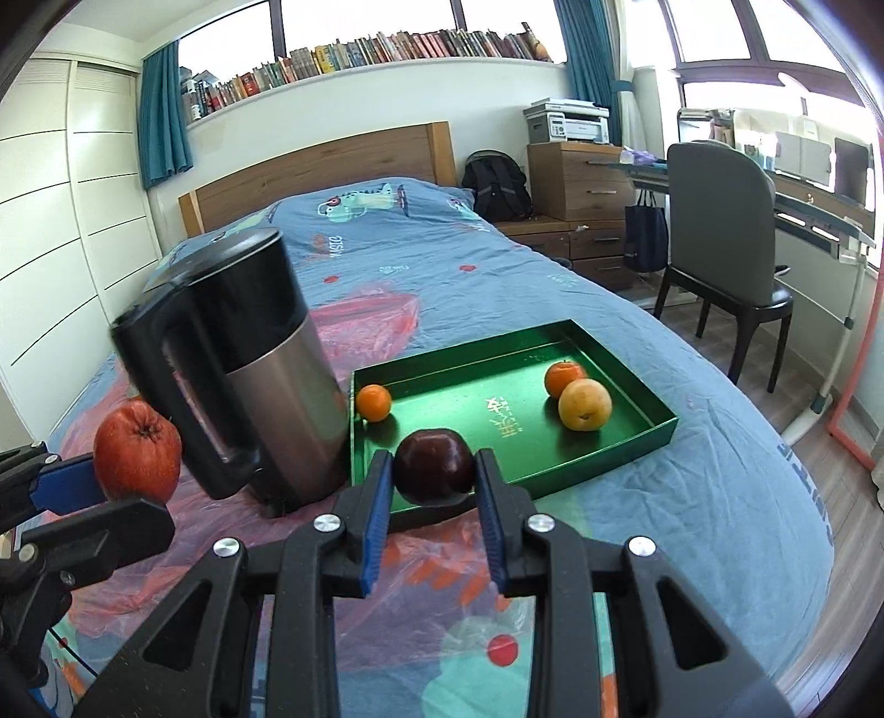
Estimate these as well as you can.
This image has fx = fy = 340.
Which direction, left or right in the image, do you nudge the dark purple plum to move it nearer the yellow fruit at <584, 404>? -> right
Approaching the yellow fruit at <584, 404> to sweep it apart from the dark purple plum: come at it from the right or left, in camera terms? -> left
